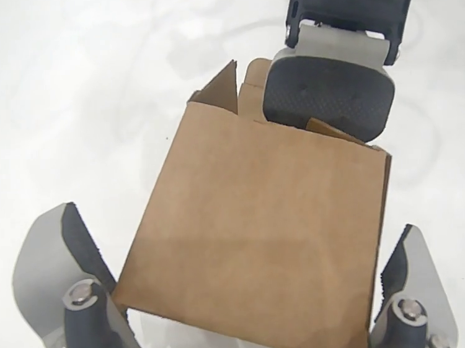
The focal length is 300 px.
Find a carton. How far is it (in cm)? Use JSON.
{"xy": [268, 190], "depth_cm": 10.1}
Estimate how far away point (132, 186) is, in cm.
18.9
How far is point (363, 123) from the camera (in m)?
0.136
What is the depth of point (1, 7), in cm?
23.7
